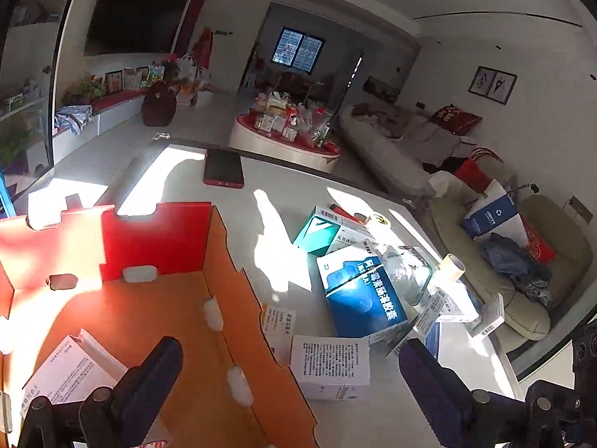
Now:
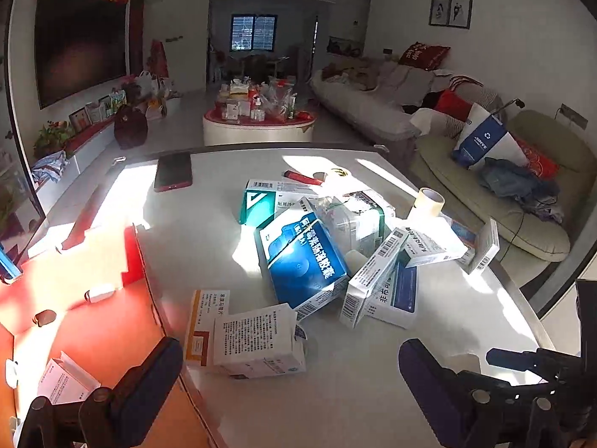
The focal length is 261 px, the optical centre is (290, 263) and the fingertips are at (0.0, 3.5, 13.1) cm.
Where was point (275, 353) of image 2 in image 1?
[354, 382]
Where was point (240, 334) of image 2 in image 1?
[321, 358]
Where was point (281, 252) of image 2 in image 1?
[342, 284]
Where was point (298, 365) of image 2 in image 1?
[360, 395]
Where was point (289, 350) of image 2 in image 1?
[367, 381]
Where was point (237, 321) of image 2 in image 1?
[319, 345]
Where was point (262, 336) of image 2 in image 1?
[344, 364]
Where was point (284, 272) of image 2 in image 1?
[345, 305]
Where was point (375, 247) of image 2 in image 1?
[417, 299]
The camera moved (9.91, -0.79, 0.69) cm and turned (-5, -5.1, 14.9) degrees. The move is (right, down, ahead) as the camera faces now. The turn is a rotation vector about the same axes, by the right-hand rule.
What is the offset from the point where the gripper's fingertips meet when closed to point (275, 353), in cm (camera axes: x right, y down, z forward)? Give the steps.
Match in image 1: (354, 382)
Lens distortion: too large to triangulate
Depth: about 18.2 cm
Right of the camera: about -1.1 cm
Down from the camera: about 6.6 cm
Offset = (right, down, depth) - fingertips = (-1.1, 6.6, 18.2) - (0.0, 3.5, 13.1) = (-1.1, 3.1, 5.1) cm
Would closing now pinch that exact spot? no
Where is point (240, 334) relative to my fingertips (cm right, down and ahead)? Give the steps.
Match in image 1: (321, 358)
Lens distortion: small
Corrected for the turn = (321, 358) rotated by (5, 5.1, -14.9) degrees = (364, 321)
Disparity in x = 364 - 240 = 124 px
Pixels from centre = 364 - 290 = 74 px
Depth = (focal length * move right - pixels from centre * move ahead) / disparity = (261 * 9.91 - 74 * 0.69) / 124 = (2586.51 - 51.06) / 124 = 2535.45 / 124 = 20.4 cm
Right of the camera: about -4.1 cm
Down from the camera: about 5.9 cm
Offset = (right, down, depth) - fingertips = (-4.1, 5.9, 20.4) - (0.0, 3.5, 13.1) = (-4.1, 2.4, 7.3) cm
Would closing now pinch that exact spot? no
